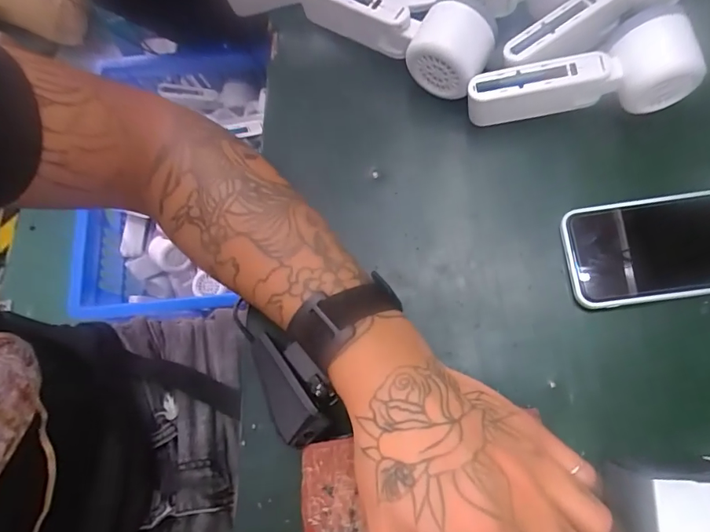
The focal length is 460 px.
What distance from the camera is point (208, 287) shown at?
0.751 m

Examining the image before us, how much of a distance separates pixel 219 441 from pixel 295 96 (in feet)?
1.056

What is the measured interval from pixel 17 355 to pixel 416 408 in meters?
0.234

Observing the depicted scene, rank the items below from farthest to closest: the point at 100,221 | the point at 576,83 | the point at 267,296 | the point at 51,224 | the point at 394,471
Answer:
the point at 51,224
the point at 100,221
the point at 576,83
the point at 267,296
the point at 394,471

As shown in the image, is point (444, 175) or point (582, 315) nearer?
point (582, 315)

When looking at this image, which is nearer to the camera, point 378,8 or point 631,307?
point 631,307

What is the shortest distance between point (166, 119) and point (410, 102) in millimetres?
180

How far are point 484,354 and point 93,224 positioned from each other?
0.686m

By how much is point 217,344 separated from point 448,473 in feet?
1.138

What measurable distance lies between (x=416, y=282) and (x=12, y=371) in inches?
9.68

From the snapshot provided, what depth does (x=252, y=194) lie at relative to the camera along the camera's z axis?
30.0 cm

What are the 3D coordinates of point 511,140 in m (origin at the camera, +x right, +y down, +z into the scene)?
(0.128, -0.102, 0.353)

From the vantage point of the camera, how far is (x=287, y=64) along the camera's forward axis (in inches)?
16.05

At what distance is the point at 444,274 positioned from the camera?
332 mm

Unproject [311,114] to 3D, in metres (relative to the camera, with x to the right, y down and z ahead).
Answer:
(-0.034, -0.128, 0.397)

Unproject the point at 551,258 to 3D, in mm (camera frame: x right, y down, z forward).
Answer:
(145, -6, 316)

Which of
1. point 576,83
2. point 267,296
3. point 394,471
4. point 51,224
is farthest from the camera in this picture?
point 51,224

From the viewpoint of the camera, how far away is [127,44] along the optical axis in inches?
34.14

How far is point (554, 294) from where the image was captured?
1.020 ft

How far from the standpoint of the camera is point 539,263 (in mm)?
319

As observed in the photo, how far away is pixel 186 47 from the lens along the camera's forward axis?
83.1 cm

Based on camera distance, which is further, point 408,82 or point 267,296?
point 408,82

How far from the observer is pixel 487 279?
0.327 meters
